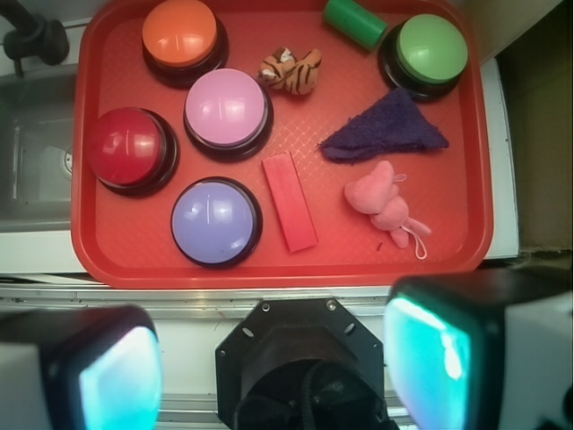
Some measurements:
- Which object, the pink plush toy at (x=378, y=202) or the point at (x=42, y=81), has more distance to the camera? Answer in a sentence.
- Seen from the camera, of the pink plush toy at (x=378, y=202) and the point at (x=42, y=81) the further one is the point at (x=42, y=81).
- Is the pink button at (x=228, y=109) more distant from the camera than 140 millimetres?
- yes
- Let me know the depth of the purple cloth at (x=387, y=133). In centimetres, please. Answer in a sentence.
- The purple cloth at (x=387, y=133) is at a depth of 27.3 centimetres.
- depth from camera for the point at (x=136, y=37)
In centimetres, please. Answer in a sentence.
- From the lens, the point at (x=136, y=37) is about 29.4 centimetres away.
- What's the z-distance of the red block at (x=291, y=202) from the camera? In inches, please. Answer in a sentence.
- In this image, the depth of the red block at (x=291, y=202) is roughly 10.9 inches.
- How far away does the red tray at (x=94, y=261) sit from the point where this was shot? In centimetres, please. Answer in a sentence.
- The red tray at (x=94, y=261) sits 28.0 centimetres from the camera.
